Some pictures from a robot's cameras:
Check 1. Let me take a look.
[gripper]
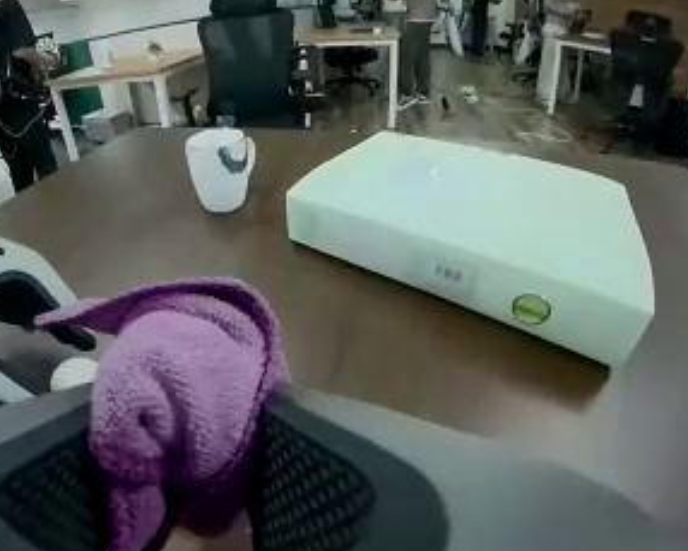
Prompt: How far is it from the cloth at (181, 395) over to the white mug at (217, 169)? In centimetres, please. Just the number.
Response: 37.0

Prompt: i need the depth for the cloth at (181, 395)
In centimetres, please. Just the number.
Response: 7.9

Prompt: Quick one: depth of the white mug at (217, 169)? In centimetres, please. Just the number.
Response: 39.8

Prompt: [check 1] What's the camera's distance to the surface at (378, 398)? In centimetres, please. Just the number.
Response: 26.7

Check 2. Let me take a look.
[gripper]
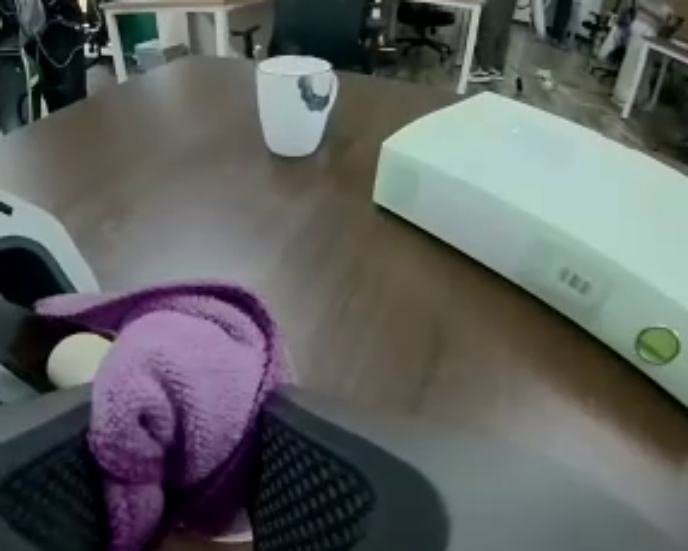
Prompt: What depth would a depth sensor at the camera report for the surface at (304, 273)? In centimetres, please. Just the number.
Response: 26.8

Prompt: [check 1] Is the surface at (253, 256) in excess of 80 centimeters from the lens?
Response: No.

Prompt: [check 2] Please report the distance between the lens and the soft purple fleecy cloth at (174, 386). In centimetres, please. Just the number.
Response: 7.8

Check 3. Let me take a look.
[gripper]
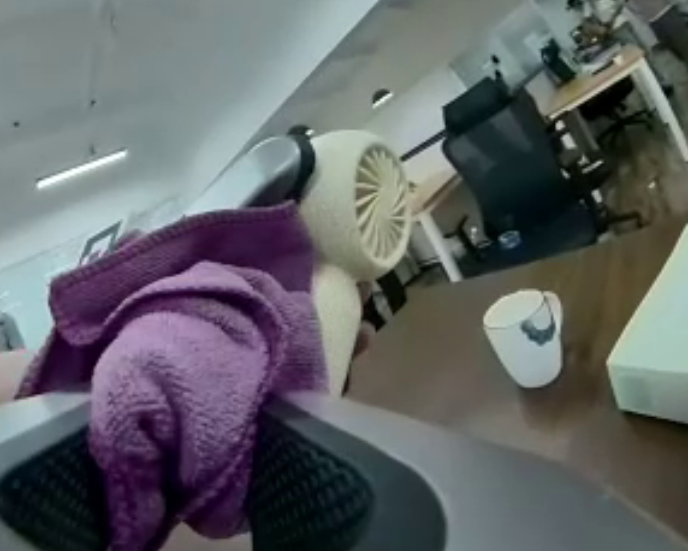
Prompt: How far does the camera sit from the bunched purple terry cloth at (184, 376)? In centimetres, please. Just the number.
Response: 7.7

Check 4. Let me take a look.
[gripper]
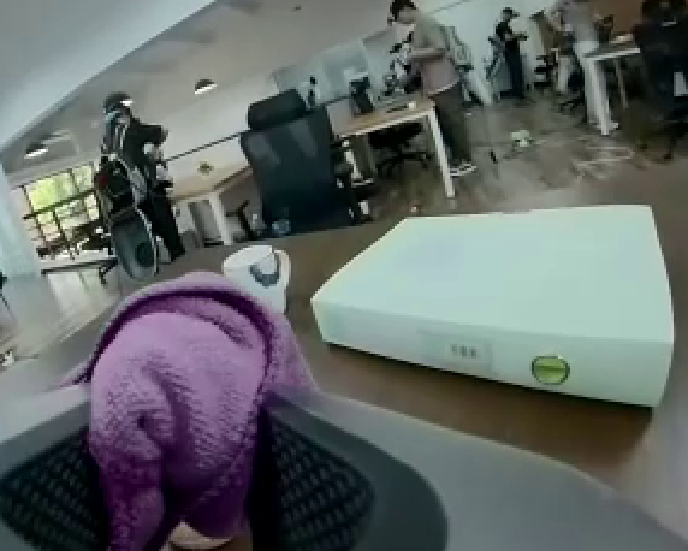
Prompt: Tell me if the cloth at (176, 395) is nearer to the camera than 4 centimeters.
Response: No.

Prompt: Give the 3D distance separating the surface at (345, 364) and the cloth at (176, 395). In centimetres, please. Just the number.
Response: 33.3

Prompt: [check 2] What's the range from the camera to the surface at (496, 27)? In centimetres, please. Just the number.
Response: 266.3

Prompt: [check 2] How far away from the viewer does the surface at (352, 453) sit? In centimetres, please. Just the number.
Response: 7.6

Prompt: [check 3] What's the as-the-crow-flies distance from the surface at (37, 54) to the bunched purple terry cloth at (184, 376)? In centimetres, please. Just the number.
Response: 412.9

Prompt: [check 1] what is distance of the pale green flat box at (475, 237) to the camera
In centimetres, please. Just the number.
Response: 31.3

